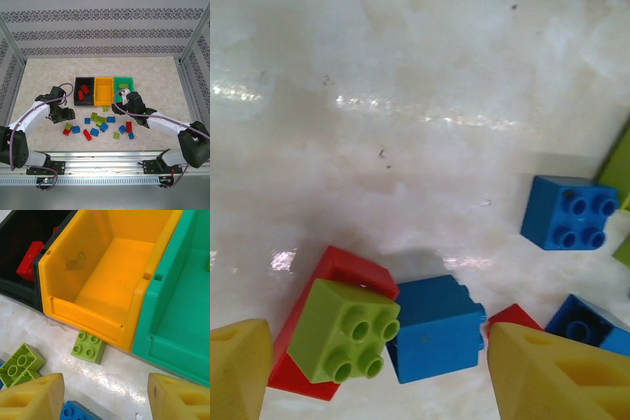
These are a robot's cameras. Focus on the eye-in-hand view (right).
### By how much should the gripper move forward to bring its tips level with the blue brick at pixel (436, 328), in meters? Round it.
0.04 meters.

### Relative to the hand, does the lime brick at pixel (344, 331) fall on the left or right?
Left.

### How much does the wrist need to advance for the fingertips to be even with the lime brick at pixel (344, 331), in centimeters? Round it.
2 centimeters.

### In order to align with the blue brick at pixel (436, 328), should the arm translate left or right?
Right.

